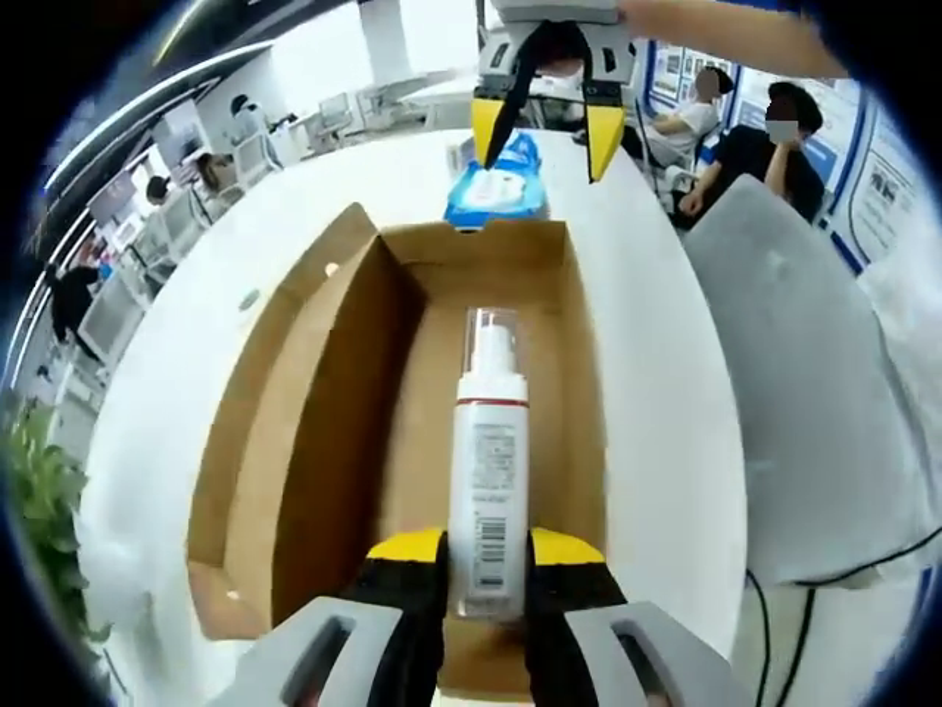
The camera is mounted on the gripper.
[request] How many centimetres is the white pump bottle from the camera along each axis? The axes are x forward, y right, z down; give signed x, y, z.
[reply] [10.3, 0.1, 3.4]
